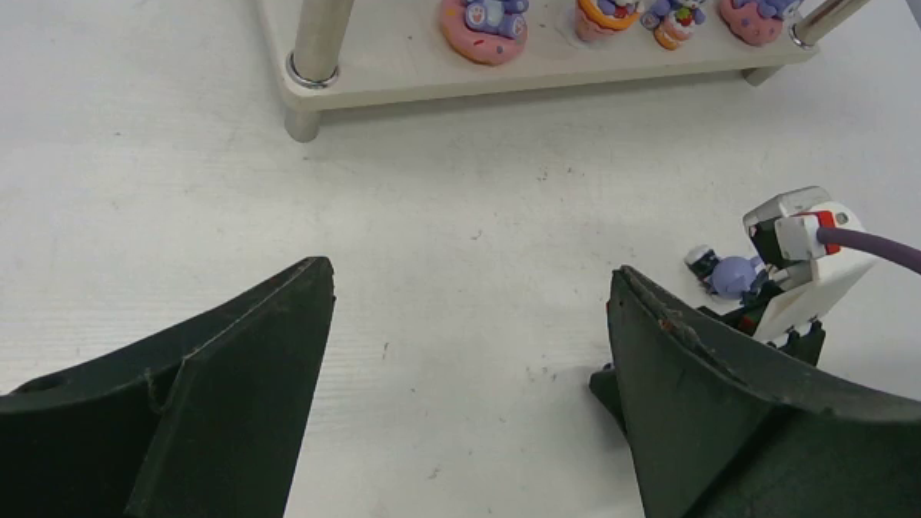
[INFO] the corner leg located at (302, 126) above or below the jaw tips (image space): Above.
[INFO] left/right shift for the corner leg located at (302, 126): 117 millimetres to the left.
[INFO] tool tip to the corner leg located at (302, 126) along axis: 200 millimetres.
